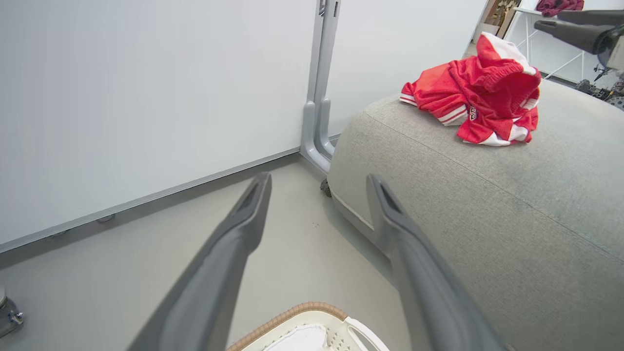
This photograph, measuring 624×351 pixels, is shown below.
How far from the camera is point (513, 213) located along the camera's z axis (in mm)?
332

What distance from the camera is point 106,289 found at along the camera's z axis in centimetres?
48.0

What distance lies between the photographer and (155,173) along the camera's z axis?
0.581 meters

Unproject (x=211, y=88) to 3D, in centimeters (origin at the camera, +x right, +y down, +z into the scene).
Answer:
(-23.6, -22.6, 55.0)

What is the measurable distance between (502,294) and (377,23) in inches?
30.31

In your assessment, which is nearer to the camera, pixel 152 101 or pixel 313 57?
pixel 152 101

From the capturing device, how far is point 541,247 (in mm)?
310

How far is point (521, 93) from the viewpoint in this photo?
358mm

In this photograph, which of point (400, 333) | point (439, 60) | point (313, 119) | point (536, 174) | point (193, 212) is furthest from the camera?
point (439, 60)

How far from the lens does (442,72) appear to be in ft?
1.439

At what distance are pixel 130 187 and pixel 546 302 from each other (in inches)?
32.39

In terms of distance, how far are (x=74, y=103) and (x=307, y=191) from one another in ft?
1.937

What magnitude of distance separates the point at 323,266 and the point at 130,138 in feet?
1.731

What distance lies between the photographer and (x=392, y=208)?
0.092 meters

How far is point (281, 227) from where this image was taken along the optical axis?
0.665 m

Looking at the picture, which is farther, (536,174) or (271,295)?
(271,295)

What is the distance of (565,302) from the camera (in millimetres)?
294

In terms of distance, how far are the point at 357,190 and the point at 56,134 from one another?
602 mm

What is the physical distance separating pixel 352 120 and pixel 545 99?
0.525 meters

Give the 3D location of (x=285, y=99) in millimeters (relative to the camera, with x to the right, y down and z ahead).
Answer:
(-78, -251, 696)

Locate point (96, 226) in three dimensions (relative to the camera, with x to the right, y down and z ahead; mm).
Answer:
(-563, 108, 592)

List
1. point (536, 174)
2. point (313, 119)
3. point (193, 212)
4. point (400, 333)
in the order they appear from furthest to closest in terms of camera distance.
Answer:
point (313, 119) > point (193, 212) > point (400, 333) > point (536, 174)

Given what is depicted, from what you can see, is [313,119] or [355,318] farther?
[313,119]
